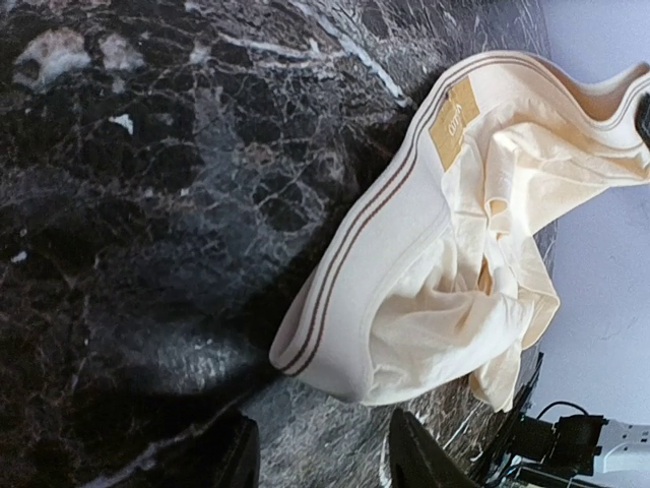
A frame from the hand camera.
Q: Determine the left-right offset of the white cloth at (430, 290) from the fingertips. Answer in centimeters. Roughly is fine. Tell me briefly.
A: About 4 cm to the right.
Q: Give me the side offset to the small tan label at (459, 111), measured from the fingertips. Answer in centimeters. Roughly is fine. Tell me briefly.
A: 7 cm to the right, more or less.
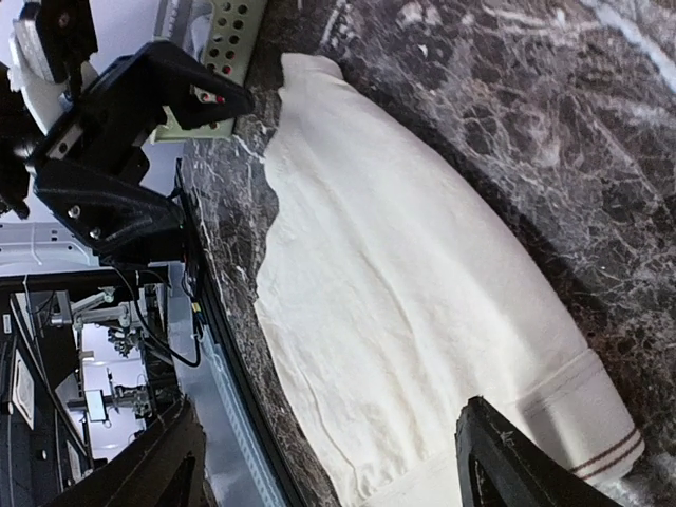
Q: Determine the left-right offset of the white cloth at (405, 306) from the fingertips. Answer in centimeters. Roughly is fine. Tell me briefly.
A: About 3 cm to the right.
